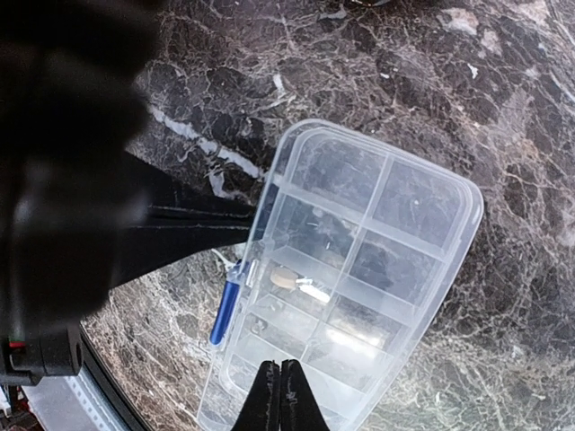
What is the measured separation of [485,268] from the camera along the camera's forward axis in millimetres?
97

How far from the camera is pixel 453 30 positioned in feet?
0.30

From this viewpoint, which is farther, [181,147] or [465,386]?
[181,147]

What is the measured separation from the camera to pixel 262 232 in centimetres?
12.4

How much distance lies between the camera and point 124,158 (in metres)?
0.08

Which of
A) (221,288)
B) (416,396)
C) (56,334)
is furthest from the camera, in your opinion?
(221,288)

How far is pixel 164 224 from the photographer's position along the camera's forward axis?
0.09 meters

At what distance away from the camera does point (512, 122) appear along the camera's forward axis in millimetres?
88

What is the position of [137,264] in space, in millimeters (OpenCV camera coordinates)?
(-42, 14, 84)

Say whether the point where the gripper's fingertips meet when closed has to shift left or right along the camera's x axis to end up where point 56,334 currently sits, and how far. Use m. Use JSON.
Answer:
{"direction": "left", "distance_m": 0.060}

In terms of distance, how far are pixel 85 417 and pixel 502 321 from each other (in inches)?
16.17

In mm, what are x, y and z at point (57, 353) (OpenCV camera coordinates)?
(-60, 37, 62)

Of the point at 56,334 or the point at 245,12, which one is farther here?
the point at 245,12

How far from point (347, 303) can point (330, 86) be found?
0.09 metres

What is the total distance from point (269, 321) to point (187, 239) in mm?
62

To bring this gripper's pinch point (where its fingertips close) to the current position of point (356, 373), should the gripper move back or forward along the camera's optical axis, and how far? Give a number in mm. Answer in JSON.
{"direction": "forward", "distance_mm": 28}

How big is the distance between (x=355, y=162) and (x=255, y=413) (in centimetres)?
9.2

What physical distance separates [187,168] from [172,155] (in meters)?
0.01

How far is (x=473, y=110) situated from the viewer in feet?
0.31

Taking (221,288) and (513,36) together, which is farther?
(221,288)

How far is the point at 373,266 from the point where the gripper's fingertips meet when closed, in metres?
0.05

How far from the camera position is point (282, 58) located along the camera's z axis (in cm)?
12.4

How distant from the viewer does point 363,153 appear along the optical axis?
0.11m

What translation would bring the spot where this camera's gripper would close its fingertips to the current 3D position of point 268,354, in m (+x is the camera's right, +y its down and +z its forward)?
(-0.006, 0.015, 0.047)

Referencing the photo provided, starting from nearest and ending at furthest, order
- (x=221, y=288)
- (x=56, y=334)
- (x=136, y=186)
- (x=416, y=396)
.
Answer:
(x=56, y=334) < (x=136, y=186) < (x=416, y=396) < (x=221, y=288)

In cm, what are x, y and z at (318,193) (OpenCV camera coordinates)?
(1.6, -0.9, 12.3)

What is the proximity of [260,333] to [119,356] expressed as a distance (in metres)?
0.14
